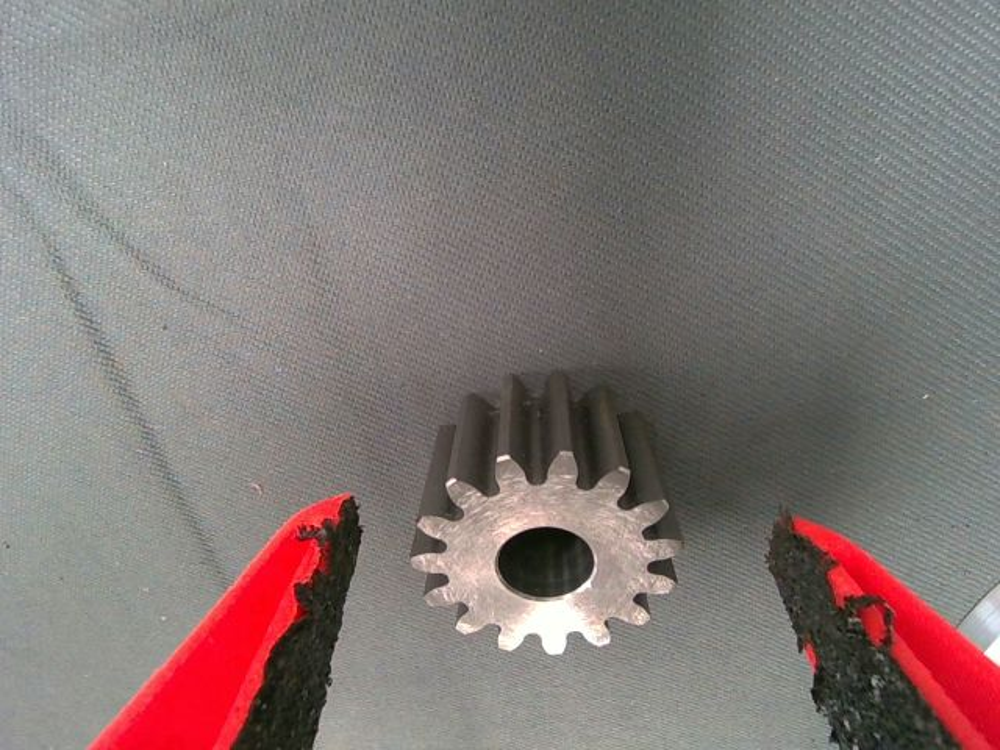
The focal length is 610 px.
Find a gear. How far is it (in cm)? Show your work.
Location: (596, 542)
Endpoints: (426, 490), (681, 541)
Size in pixels = √((681 − 426)² + (541 − 490)²) = 260 px
Actual size ≈ 4.1 cm
Distance = focal length × actual size ÷ size in pixels = 610 × 4.1 ÷ 260 = 9.6 cm
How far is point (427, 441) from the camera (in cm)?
11.7
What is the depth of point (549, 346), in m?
0.107
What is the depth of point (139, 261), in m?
0.101
